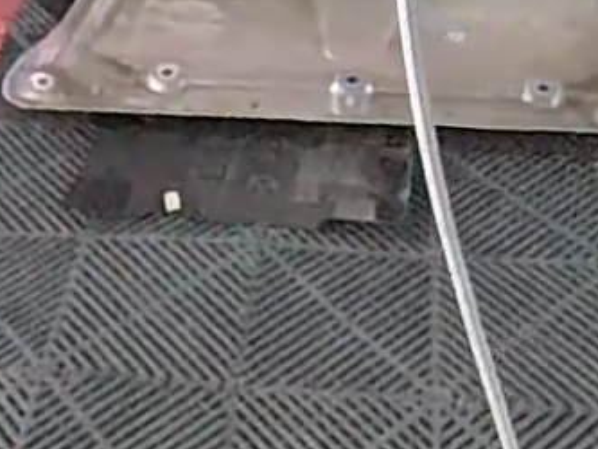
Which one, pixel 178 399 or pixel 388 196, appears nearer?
pixel 178 399

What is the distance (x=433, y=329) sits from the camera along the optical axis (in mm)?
1121

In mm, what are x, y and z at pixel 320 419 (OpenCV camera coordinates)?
(21, 188, 1067)

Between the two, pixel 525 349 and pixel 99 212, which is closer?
pixel 525 349

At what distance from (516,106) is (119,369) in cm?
57.1

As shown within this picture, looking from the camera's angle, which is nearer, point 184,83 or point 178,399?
point 178,399

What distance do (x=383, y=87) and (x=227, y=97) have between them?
19.1 centimetres

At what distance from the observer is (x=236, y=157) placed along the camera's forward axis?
4.252 feet

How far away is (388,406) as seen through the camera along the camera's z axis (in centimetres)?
106.6

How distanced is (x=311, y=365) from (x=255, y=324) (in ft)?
0.254

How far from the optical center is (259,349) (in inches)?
44.07

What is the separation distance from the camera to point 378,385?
3.564ft

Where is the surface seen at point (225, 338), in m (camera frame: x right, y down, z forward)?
(-0.075, 0.116, 1.128)

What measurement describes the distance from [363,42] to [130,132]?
0.321m

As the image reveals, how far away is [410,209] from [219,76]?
11.69 inches

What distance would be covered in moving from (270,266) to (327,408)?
0.190m

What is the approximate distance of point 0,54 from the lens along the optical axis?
4.813 feet

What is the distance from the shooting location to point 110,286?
117.8 cm

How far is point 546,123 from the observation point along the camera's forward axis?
4.325 ft

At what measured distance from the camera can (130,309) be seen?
1.159m

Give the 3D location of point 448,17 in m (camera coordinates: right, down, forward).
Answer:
(0.201, -0.281, 1.499)
